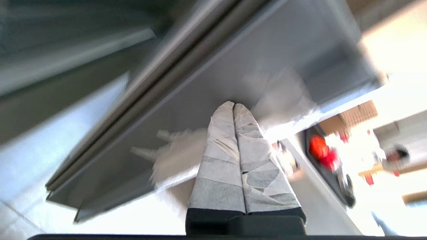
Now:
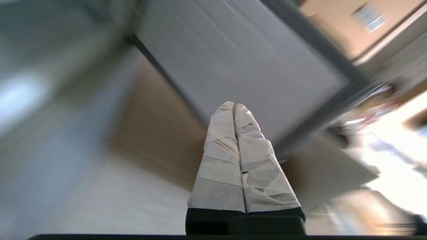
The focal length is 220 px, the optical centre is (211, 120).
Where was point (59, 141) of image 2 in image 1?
[63, 113]
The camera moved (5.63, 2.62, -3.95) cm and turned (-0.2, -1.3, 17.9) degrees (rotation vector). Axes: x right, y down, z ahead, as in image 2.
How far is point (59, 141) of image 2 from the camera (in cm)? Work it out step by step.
Same point in image 1: (63, 113)
Lens distortion: small
Without the rotation = (63, 113) rotated by (0.2, 1.3, -17.9) degrees = (75, 157)
Shift in x = 75 - 59 = 16 px
Pixels from centre = 75 - 211 = -136 px
Depth = (focal length * move right - pixels from centre * move ahead) / shift = (220 * 5.63 - (-136) * (-3.95)) / 16 = (1238.6 - 537.2) / 16 = 701.4 / 16 = 43.8 cm
